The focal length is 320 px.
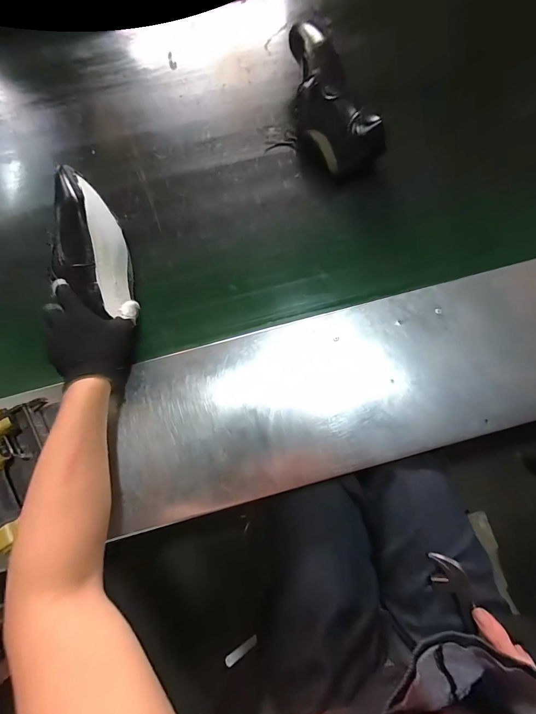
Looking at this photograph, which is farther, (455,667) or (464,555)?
(464,555)

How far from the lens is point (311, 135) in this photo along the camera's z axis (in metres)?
0.549

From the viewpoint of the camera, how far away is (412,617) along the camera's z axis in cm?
41.9

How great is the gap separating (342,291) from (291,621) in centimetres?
46.8

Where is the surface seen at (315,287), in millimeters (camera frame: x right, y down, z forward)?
(76, -112, 517)

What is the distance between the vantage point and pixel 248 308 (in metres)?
0.516

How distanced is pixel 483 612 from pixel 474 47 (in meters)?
2.179

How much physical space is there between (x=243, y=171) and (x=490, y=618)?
72.9cm

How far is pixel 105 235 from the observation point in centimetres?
49.8

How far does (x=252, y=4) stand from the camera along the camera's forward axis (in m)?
0.696

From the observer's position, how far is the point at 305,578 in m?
0.434

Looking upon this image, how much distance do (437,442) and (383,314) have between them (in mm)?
191

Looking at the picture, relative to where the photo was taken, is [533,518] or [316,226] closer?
[316,226]

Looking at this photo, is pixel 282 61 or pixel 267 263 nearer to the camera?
pixel 267 263

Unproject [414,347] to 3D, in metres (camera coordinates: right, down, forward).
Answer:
(0.207, -0.014, 0.457)

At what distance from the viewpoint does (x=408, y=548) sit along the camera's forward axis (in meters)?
0.421

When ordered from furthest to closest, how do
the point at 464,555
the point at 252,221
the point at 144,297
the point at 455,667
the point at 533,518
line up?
the point at 533,518, the point at 252,221, the point at 144,297, the point at 464,555, the point at 455,667

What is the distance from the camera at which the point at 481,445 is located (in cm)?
119.6

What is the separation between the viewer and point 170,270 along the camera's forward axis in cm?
53.2

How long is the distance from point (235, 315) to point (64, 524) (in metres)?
0.336

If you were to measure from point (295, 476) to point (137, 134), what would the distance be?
66.0 centimetres

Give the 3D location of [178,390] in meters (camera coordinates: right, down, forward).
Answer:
(-0.124, 0.047, 0.449)

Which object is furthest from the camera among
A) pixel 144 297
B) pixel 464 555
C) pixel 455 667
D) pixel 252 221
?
pixel 252 221
